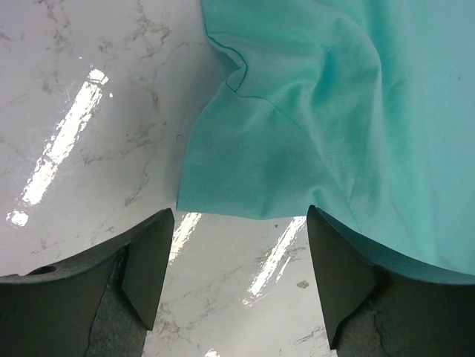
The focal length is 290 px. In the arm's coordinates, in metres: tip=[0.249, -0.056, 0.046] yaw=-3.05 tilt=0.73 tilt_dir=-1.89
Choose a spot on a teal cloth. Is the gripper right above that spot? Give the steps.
Teal cloth: pixel (342, 113)
Going straight down, the gripper lands at: (223, 200)
Offset right in the picture ≈ 0.073 m
Offset up in the picture ≈ 0.051 m
Picture right, in the arm's axes = (cos(yaw), sin(yaw)) = (cos(-3.05), sin(-3.05)) = (-0.996, -0.091)
Picture up, in the arm's axes = (-sin(yaw), cos(yaw)) = (0.091, -0.996)
Move = offset right × picture right + offset up × picture up = 0.073 × (-0.996, -0.091) + 0.051 × (0.091, -0.996) = (-0.068, -0.057) m
Target = tip + move = (0.249, -0.056) + (-0.068, -0.057) = (0.181, -0.113) m
Distance to move = √((-0.068)² + (-0.057)²) = 0.089 m
Lined up (within 0.02 m)? 0.089 ≥ 0.02, so no
